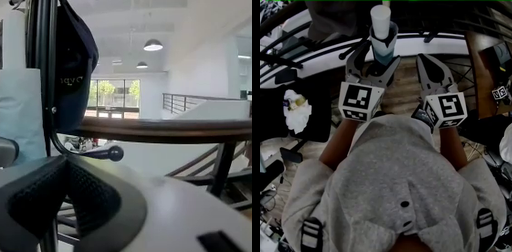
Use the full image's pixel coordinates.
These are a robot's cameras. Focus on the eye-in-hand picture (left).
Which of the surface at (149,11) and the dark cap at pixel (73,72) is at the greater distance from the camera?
The surface at (149,11)
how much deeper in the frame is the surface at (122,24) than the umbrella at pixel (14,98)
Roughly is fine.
383 cm
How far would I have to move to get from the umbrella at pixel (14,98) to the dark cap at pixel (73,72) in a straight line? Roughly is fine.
14 cm
